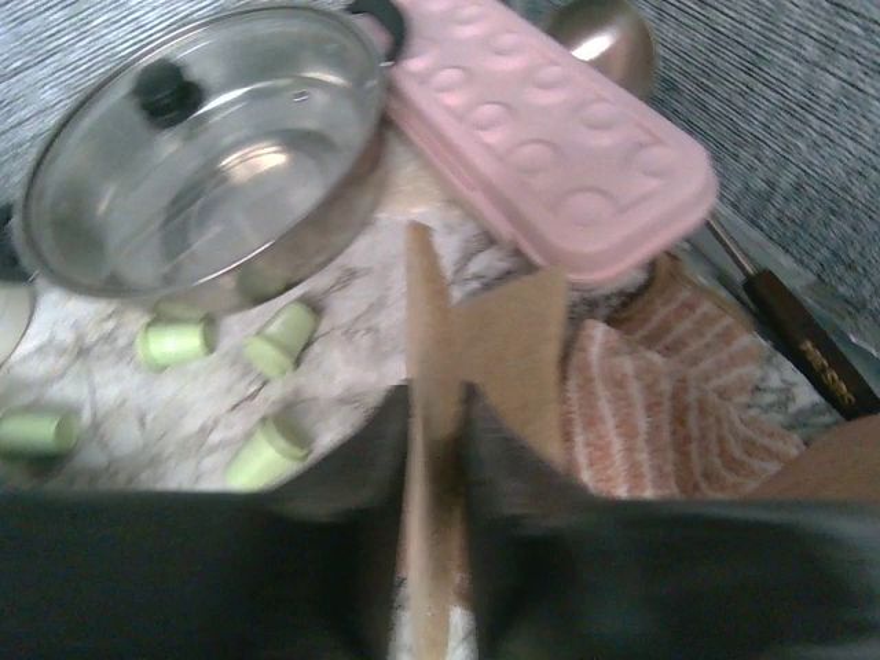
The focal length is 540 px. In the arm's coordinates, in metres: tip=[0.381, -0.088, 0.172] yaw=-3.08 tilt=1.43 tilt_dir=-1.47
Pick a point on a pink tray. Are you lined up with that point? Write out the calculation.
Pink tray: at (552, 138)
Going straight down, the gripper lands at: (510, 520)
Gap right in the picture ~ 0.047 m
Gap up in the picture ~ 0.196 m
Picture right, in the arm's axes = (cos(yaw), sin(yaw)) = (cos(-3.08), sin(-3.08)) = (-0.998, -0.062)
Picture up, in the arm's axes = (-sin(yaw), cos(yaw)) = (0.062, -0.998)
Move = gap right * picture right + gap up * picture up = 0.047 * (-0.998, -0.062) + 0.196 * (0.062, -0.998) = (-0.035, -0.199) m
Target = tip + move = (0.381, -0.088) + (-0.035, -0.199) = (0.346, -0.287) m
Distance to move = sqrt((-0.035)**2 + (-0.199)**2) = 0.202 m
Lined up (within 0.02 m)? 0.202 >= 0.02, so no
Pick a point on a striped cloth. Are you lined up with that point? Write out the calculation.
Striped cloth: at (674, 398)
Going straight down, the gripper lands at: (510, 520)
Gap right in the picture ~ 0.079 m
Gap up in the picture ~ 0.028 m
Picture right, in the arm's axes = (cos(yaw), sin(yaw)) = (cos(-3.08), sin(-3.08)) = (-0.998, -0.062)
Picture up, in the arm's axes = (-sin(yaw), cos(yaw)) = (0.062, -0.998)
Move = gap right * picture right + gap up * picture up = 0.079 * (-0.998, -0.062) + 0.028 * (0.062, -0.998) = (-0.077, -0.033) m
Target = tip + move = (0.381, -0.088) + (-0.077, -0.033) = (0.304, -0.121) m
Distance to move = sqrt((-0.077)**2 + (-0.033)**2) = 0.084 m
Lined up (within 0.02 m)? 0.084 >= 0.02, so no
